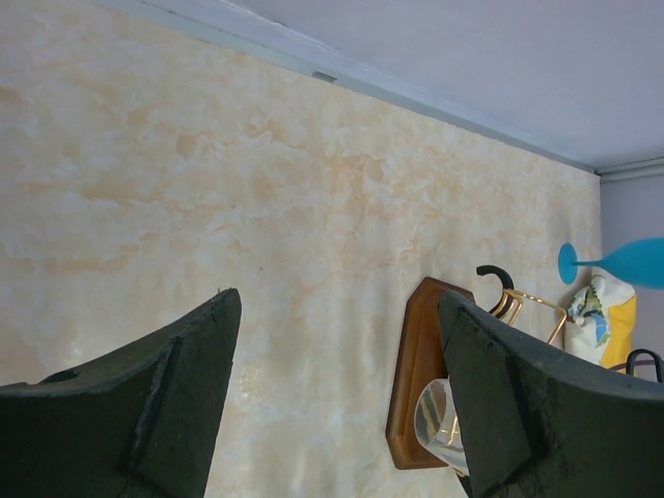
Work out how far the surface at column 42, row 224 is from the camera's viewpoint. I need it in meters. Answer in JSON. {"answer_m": 0.261}
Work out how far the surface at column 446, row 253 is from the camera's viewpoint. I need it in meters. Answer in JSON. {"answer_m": 0.514}
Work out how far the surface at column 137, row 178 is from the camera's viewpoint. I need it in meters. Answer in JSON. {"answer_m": 0.297}
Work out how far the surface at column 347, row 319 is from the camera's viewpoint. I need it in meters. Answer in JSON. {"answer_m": 0.414}
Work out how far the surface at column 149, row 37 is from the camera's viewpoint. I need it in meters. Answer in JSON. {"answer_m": 0.306}
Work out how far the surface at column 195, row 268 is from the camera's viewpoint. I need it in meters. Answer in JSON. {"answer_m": 0.322}
